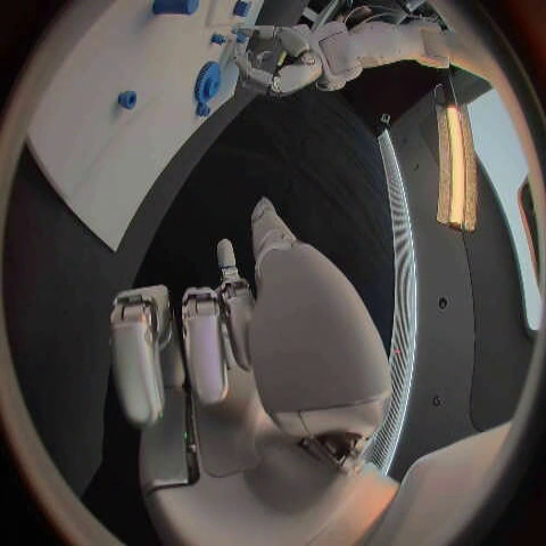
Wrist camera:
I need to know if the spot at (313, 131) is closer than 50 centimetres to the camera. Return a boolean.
false
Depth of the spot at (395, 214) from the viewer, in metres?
From where the picture was taken, the spot at (395, 214) is about 1.456 metres away.
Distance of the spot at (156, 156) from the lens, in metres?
The range from the camera to the spot at (156, 156) is 0.168 metres.
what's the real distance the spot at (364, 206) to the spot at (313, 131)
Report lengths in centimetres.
The spot at (364, 206) and the spot at (313, 131) sit about 70.4 centimetres from each other.
